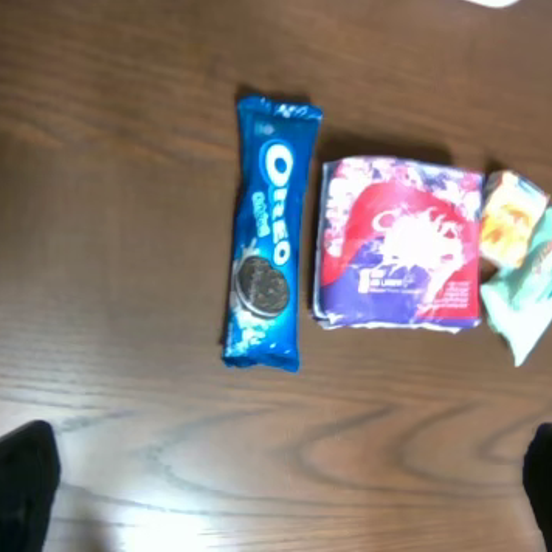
[request] how much left or right till im lined up with the green packet
Reply in plain English.
[reply] The side-to-side move that centers the gripper on the green packet is 205mm right.
[request] How deep is the green packet relative to the fingertips, in the gripper's pointing direction? Reply in plain English.
[reply] To be level with the green packet, the gripper must still advance 311mm.
